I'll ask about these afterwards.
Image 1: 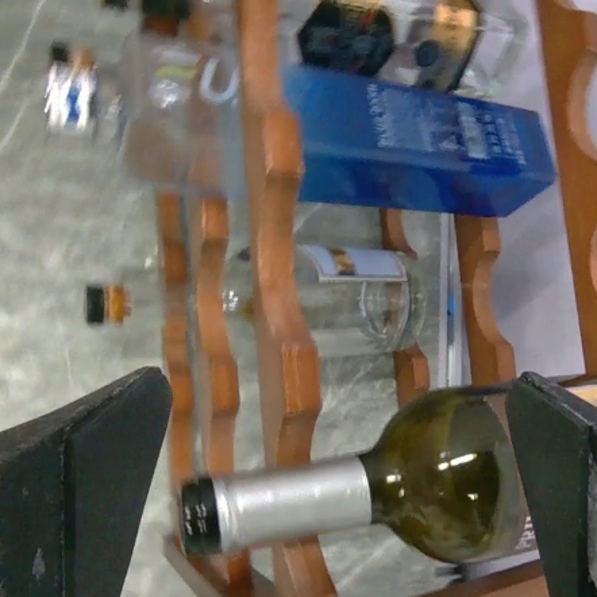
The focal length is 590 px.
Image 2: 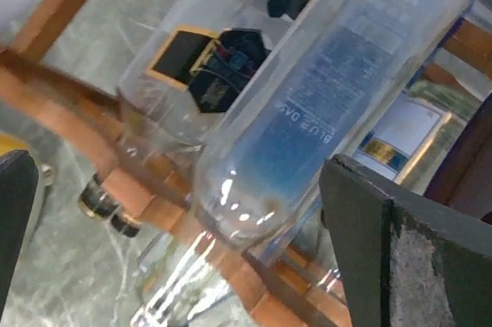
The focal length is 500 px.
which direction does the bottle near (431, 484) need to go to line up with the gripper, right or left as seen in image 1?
left
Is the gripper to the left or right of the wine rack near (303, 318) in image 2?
left
